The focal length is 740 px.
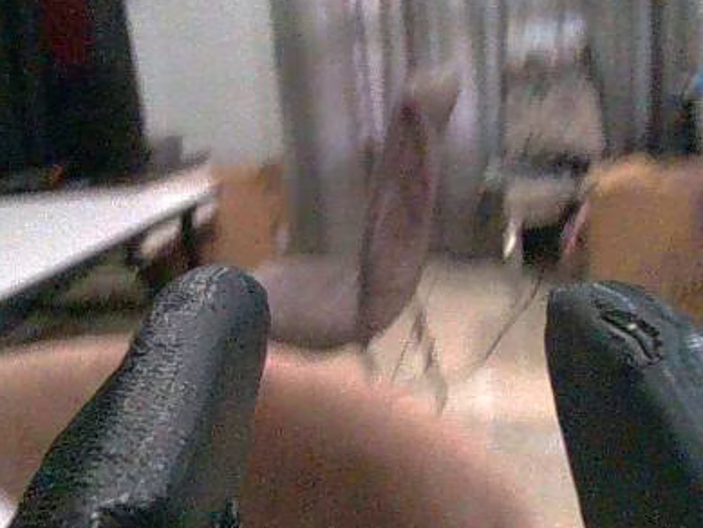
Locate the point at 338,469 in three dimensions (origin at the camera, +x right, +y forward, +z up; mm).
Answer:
(-11, 626, -174)

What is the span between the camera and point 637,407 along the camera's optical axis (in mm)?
73

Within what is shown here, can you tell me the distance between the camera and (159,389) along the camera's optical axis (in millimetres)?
67

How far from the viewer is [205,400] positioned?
6.9 cm

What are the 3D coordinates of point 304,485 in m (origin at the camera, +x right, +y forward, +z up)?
(-0.040, 0.623, -0.187)

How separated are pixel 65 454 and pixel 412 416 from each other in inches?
24.40

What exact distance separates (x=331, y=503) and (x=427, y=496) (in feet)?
0.268

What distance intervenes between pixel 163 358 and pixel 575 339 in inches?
1.88

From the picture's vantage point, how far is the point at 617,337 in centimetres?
7.9

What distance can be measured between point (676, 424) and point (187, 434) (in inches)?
1.74

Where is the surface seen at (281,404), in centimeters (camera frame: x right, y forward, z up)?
(-6.1, 63.5, -12.1)

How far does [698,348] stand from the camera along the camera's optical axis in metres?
0.074

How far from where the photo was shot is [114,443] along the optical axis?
0.062 metres

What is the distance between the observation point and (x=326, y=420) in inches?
24.98

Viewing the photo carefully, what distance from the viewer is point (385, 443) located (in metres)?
0.637

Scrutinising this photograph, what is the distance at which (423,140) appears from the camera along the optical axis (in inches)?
51.11
